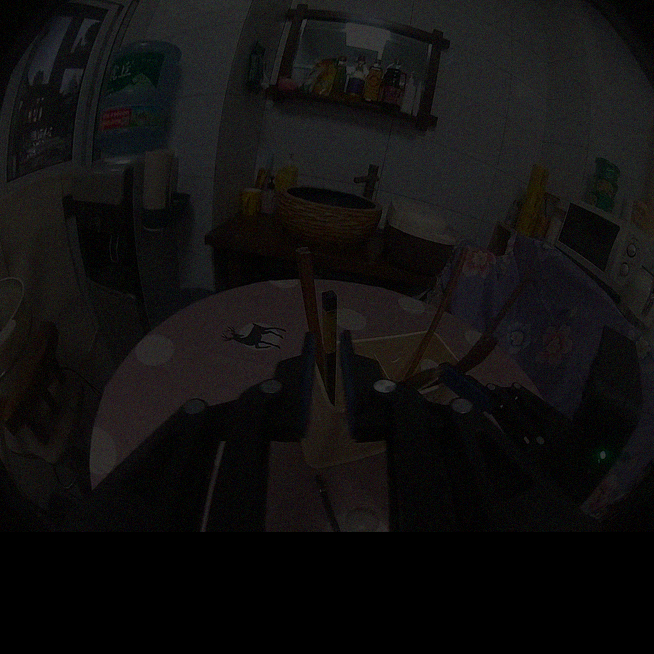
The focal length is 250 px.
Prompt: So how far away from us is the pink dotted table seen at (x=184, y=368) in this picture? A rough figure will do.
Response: The camera sees the pink dotted table seen at (x=184, y=368) at a depth of 31 centimetres.

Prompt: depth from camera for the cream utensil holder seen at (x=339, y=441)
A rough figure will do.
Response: The camera is separated from the cream utensil holder seen at (x=339, y=441) by 19 centimetres.

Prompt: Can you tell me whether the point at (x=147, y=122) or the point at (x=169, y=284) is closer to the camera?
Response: Of the two, the point at (x=147, y=122) and the point at (x=169, y=284), the one nearest the camera is the point at (x=147, y=122).

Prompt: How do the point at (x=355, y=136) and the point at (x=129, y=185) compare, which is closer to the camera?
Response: Of the point at (x=355, y=136) and the point at (x=129, y=185), nearest the camera position is the point at (x=129, y=185).

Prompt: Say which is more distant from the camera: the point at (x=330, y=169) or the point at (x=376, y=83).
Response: Of the point at (x=330, y=169) and the point at (x=376, y=83), the one farther from the camera is the point at (x=330, y=169).

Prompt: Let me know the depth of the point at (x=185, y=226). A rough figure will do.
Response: The point at (x=185, y=226) has a depth from the camera of 82 centimetres.

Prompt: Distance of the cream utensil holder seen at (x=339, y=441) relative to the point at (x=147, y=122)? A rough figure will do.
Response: From the point at (x=147, y=122) to the cream utensil holder seen at (x=339, y=441) it is 87 centimetres.

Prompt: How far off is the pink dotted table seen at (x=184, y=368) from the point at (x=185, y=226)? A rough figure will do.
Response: The distance of the point at (x=185, y=226) from the pink dotted table seen at (x=184, y=368) is about 68 centimetres.

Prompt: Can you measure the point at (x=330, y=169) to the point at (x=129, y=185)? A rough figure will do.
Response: Straight-line distance, the point at (x=330, y=169) to the point at (x=129, y=185): 84 centimetres.

